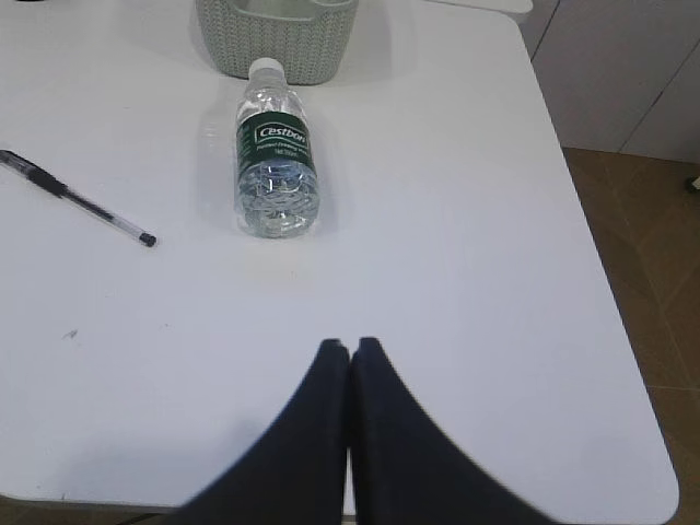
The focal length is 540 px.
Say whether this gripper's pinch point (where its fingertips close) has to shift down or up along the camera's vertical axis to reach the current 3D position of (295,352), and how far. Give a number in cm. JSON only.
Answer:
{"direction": "down", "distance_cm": 4.9}

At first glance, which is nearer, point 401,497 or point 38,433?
point 401,497

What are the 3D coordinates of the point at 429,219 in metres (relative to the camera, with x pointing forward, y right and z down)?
(0.453, 0.065, -0.019)

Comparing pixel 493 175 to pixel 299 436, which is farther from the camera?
pixel 493 175

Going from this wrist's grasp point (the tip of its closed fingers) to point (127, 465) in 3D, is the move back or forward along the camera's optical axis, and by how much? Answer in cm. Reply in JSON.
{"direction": "forward", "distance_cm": 18.3}

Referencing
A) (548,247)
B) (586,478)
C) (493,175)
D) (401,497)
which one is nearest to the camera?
(401,497)

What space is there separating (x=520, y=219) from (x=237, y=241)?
24.1 cm

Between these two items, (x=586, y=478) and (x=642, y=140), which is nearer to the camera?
(x=586, y=478)

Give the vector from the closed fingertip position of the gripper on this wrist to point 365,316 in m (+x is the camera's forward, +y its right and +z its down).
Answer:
(0.265, 0.011, 0.028)

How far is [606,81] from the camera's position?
4.828 ft

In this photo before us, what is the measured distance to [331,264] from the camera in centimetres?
41.0

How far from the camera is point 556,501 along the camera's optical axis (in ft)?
1.07

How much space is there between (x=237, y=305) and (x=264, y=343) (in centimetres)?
3.5

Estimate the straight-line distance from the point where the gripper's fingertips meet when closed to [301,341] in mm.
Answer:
250

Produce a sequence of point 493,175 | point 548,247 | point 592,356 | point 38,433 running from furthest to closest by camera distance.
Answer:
point 493,175
point 548,247
point 592,356
point 38,433

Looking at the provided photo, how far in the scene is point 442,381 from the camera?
1.193 feet

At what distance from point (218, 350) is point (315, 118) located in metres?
0.25

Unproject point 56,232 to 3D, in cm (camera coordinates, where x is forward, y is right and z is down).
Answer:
(38.9, -21.3, -0.7)

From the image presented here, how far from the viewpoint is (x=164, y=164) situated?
445 millimetres

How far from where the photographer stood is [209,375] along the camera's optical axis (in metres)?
0.34

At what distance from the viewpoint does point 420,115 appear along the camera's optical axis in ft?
1.76

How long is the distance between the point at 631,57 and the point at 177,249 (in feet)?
4.63

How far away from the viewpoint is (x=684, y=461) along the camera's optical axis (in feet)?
3.77

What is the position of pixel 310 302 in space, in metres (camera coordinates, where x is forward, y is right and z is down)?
(0.386, -0.031, 0.044)

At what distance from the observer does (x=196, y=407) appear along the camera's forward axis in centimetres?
32.9

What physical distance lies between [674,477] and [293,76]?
447 millimetres

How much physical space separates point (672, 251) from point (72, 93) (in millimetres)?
1549
